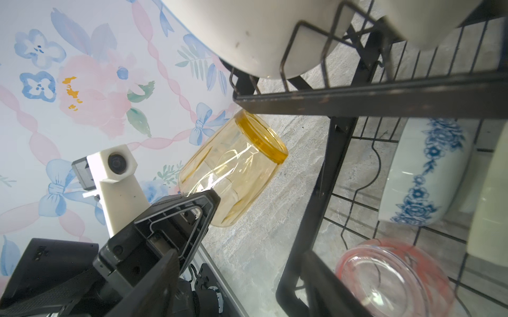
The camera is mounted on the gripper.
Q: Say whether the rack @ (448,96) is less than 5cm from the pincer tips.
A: No.
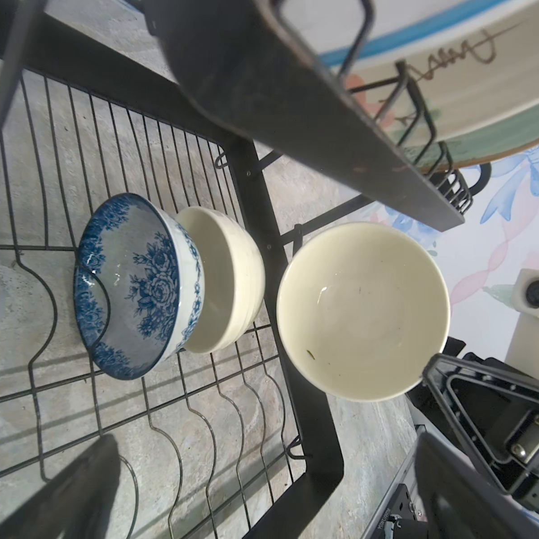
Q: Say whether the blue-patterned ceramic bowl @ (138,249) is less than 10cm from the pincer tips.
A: No.
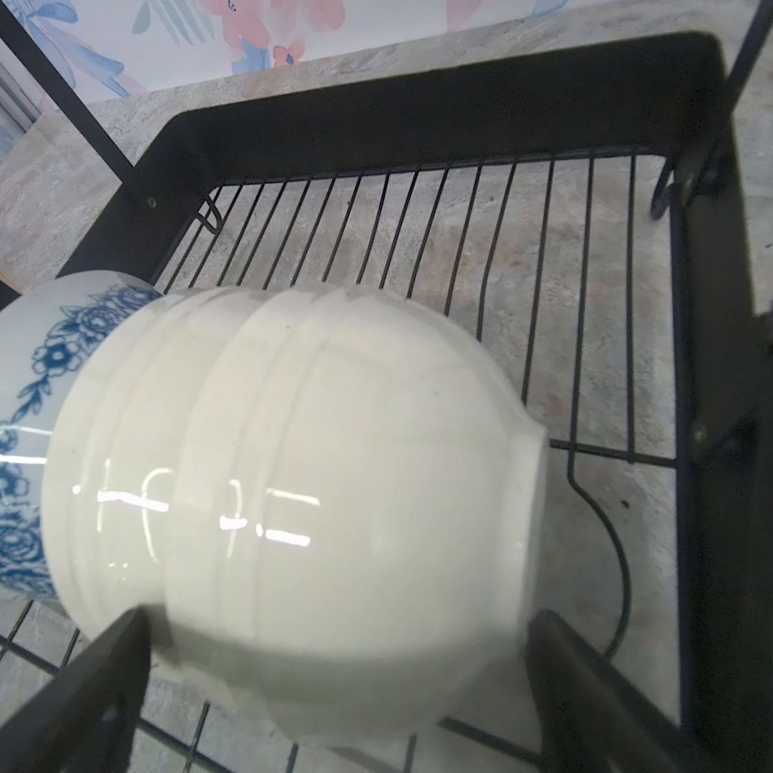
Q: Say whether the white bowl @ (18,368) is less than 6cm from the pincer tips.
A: No.
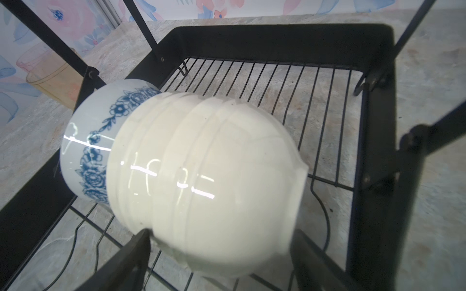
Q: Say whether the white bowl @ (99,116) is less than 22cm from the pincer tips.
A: Yes.
